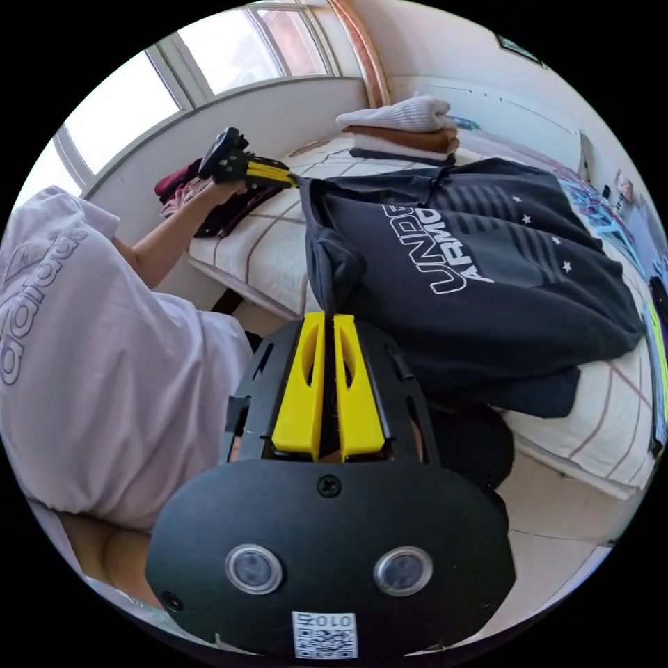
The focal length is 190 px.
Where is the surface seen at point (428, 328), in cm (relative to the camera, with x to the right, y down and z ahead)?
(10.6, -1.3, 20.5)

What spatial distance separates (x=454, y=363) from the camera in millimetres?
189

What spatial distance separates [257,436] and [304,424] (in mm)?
17

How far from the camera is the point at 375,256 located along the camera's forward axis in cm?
25.8

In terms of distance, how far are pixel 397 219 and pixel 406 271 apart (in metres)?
0.110

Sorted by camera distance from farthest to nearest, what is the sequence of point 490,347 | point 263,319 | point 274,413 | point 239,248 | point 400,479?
point 263,319 → point 239,248 → point 490,347 → point 274,413 → point 400,479

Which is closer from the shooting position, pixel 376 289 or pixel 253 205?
pixel 376 289

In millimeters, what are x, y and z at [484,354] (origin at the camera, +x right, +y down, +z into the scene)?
(165, 16, 177)

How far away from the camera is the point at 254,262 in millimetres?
371

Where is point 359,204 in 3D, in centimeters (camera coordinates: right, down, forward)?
(4.4, -23.8, 29.5)

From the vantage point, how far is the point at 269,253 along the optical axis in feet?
1.151

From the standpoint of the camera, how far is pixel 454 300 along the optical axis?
203 mm

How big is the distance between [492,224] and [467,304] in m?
0.197

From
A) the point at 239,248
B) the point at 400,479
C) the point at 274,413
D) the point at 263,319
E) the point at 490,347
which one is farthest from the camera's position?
the point at 263,319

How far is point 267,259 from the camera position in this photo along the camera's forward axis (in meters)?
0.351

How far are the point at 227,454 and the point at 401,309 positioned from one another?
8.58 inches

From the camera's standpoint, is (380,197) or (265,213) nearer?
(380,197)

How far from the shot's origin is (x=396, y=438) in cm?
6.0

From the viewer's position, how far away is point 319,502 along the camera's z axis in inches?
1.61

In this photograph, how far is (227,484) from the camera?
4.2 centimetres

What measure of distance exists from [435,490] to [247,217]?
61.7 centimetres

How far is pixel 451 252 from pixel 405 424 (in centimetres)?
26.2

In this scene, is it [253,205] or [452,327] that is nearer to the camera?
[452,327]
